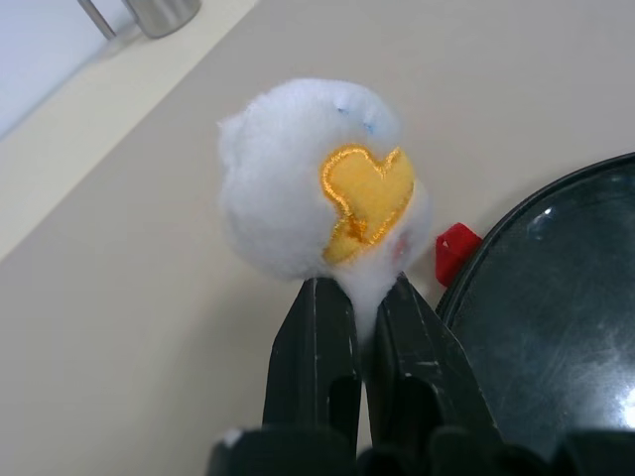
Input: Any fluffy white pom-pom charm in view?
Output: Yes.
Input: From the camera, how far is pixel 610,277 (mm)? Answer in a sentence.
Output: It's about 145 mm away.
